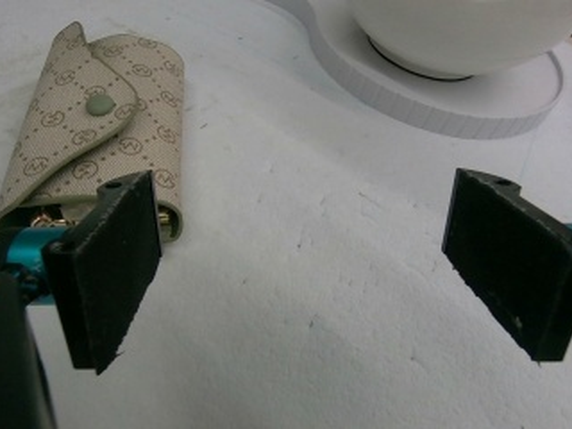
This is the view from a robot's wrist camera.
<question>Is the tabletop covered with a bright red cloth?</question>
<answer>No, it's plain white.</answer>
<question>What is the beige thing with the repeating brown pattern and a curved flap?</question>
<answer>A small pouch or key case</answer>
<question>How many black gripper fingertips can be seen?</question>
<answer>There are two black gripper fingertips.</answer>
<question>How far apart, point to point, are the spot at [63, 102] and the spot at pixel [467, 29] in centimetres? Digits only.</question>
<answer>17.9</answer>
<question>Need the closer of the spot at [529, 240] and the spot at pixel [467, 29] to the camera.</question>
<answer>spot at [529, 240]</answer>
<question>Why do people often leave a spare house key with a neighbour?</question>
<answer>In case they get locked out</answer>
